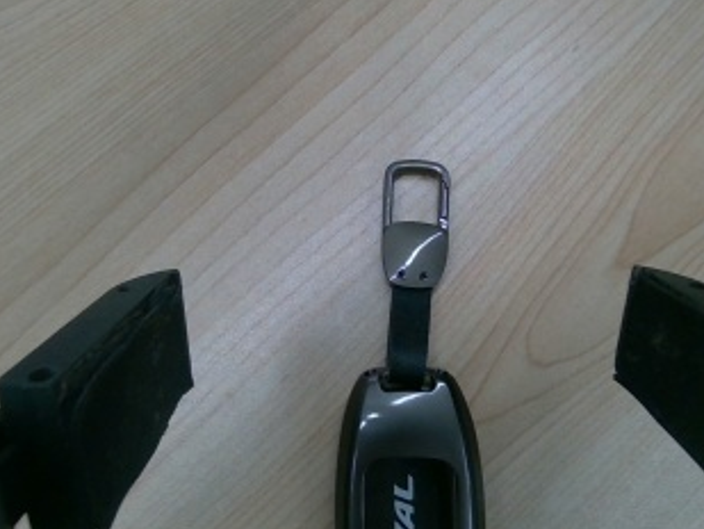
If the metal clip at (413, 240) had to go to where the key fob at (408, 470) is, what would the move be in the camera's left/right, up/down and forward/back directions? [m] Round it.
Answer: left by 0.00, then down by 0.07, then back by 0.01
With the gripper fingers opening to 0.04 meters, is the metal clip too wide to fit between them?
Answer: No.
